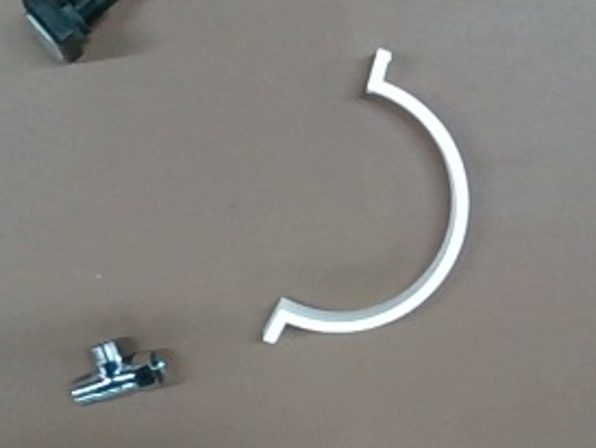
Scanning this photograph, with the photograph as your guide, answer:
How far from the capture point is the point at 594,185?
535mm

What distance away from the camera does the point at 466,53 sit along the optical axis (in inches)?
20.82

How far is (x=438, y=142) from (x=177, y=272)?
0.608 ft

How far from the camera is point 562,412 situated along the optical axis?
55.1cm

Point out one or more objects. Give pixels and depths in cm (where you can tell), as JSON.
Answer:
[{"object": "white half-ring", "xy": [455, 203]}, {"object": "metal fitting", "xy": [116, 377], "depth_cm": 53.9}]

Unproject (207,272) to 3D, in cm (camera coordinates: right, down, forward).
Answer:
(-5.8, 3.2, 54.7)

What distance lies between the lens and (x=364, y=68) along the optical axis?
531 mm

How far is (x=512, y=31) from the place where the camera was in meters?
0.527

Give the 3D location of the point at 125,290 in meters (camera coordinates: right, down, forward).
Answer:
(-0.113, 0.044, 0.549)

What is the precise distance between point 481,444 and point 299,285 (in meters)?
0.163

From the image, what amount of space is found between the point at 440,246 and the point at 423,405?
107 millimetres

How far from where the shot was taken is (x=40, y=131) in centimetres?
54.0

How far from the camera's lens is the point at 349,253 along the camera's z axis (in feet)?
1.782

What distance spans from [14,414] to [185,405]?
0.117 meters

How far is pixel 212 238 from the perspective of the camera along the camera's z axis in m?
0.544
